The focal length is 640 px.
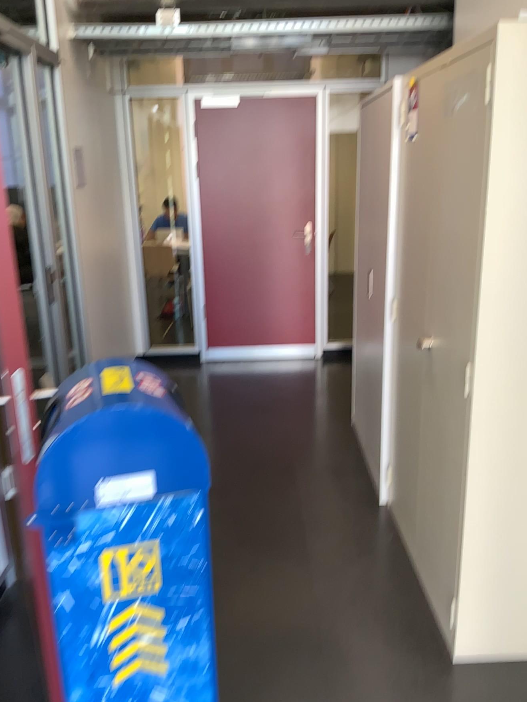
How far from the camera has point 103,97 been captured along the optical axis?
4140mm

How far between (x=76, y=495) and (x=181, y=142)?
116 inches

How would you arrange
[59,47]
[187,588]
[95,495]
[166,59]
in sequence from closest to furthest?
[95,495] < [187,588] < [59,47] < [166,59]

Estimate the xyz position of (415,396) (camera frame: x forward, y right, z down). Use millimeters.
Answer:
(2444, 580, 176)

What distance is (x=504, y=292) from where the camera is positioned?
5.63ft

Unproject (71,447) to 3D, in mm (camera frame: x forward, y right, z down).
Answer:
(1333, -403, 203)

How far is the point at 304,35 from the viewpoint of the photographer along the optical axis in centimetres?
365

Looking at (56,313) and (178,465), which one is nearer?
(178,465)

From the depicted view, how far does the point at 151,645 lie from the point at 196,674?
17 centimetres

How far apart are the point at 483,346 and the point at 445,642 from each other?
1009 millimetres

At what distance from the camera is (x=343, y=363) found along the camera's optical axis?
13.2 ft

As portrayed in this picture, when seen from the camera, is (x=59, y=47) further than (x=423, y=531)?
Yes

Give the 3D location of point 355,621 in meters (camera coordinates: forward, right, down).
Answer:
(2.30, 0.33, 0.97)

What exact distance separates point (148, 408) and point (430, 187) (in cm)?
127

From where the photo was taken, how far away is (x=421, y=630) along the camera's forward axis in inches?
89.2

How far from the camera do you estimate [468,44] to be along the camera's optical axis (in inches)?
67.9

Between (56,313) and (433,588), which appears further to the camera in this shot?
(56,313)

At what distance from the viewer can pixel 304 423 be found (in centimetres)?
414

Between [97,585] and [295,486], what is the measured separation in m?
1.96

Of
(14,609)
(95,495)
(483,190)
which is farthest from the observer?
(14,609)

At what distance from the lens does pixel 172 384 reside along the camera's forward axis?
4.82 meters

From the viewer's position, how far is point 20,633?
2.26m

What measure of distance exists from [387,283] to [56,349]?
176 cm
